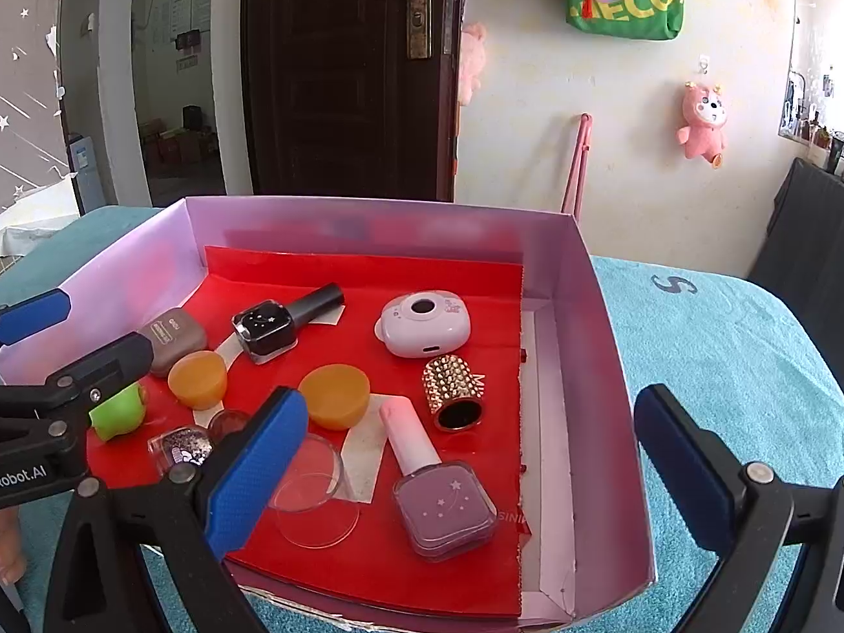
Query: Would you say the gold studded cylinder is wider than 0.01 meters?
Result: Yes
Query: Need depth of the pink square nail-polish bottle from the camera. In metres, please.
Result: 0.13 meters
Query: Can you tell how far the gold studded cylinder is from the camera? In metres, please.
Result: 0.17 meters
